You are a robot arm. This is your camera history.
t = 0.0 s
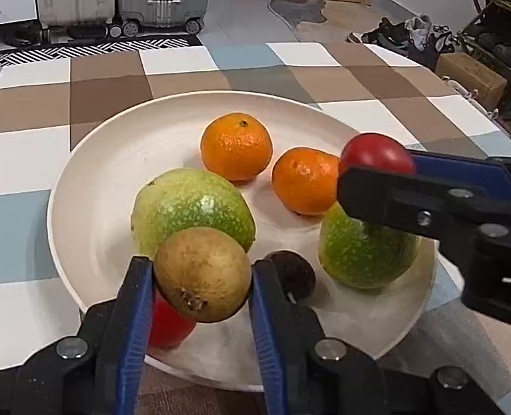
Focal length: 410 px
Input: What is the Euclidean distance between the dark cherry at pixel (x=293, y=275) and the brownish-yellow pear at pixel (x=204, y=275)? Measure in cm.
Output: 7.4cm.
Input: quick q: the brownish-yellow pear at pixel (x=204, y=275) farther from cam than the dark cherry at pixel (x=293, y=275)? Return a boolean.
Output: False
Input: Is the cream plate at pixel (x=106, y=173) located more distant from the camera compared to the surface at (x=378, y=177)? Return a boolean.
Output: True
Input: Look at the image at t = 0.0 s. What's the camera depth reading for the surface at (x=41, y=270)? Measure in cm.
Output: 18.0cm.
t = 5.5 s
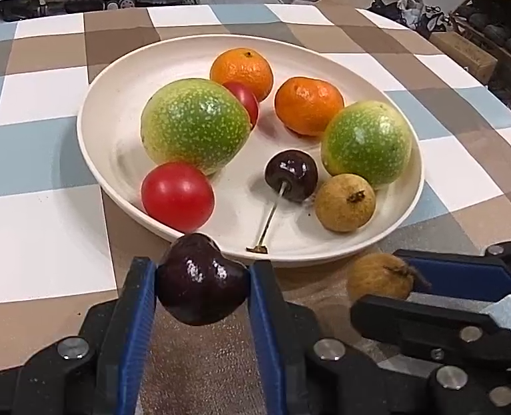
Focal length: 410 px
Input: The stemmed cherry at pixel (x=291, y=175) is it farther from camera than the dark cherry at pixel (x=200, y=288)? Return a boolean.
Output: True
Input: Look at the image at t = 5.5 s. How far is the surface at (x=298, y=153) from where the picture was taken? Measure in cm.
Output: 20.7cm.
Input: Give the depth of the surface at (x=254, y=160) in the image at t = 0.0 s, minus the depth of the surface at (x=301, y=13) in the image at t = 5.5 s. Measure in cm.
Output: -18.9cm.
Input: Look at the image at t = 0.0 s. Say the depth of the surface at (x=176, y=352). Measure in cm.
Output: 15.7cm.
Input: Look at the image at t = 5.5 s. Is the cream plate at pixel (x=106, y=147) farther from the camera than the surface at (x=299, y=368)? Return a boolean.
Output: True
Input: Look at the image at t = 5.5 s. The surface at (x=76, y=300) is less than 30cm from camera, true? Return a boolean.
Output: True
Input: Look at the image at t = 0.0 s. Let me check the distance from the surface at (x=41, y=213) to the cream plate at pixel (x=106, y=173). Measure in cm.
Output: 4.4cm.
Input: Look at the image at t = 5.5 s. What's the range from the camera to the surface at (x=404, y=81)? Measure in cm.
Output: 34.4cm.
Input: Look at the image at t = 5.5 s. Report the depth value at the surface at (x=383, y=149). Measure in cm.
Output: 19.5cm.
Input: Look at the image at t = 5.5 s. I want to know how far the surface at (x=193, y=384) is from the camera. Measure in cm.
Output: 14.5cm.
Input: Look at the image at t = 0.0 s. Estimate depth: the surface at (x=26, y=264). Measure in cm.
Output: 17.9cm.
